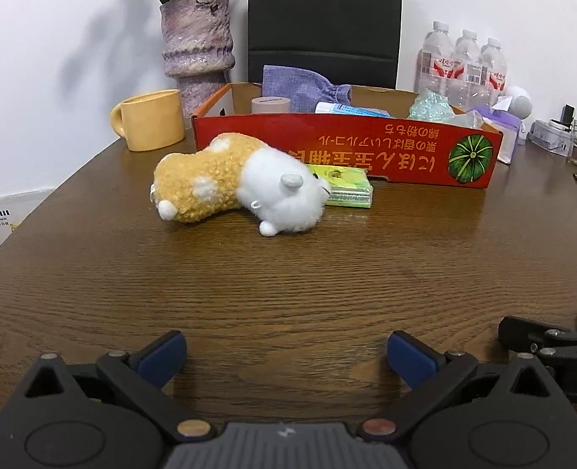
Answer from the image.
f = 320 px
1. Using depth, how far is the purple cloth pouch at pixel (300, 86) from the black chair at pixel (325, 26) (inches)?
4.9 inches
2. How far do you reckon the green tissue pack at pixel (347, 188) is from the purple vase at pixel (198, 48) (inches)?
15.3 inches
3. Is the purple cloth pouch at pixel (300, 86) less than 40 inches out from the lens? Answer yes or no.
yes
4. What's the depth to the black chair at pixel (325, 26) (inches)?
17.4 inches
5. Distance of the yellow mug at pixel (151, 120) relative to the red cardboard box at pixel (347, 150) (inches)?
11.0 inches
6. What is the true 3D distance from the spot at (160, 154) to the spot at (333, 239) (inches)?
11.6 inches
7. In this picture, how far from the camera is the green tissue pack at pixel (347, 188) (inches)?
10.5 inches
